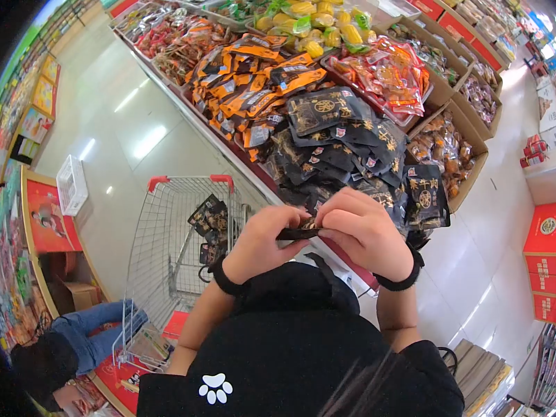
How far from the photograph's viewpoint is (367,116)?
0.450 m

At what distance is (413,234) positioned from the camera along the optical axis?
0.480 meters

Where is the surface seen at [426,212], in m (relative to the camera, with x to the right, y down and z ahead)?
(0.384, 0.009, 0.459)

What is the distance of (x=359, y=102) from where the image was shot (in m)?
0.460

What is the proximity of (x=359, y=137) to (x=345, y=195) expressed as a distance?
30.8cm

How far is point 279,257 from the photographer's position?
26.9 cm

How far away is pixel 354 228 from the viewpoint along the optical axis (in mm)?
185

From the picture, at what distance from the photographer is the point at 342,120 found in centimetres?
44.6

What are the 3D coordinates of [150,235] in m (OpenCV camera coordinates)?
(-0.516, 0.104, 0.743)

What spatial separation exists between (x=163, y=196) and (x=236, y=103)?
0.546 meters

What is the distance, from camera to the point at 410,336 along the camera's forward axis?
10.54 inches

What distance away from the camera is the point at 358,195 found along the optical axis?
0.206 m

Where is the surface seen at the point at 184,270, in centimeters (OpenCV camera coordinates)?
(-44.5, 28.8, 91.1)

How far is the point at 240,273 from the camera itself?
0.860ft

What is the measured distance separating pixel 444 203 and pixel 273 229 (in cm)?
49.7
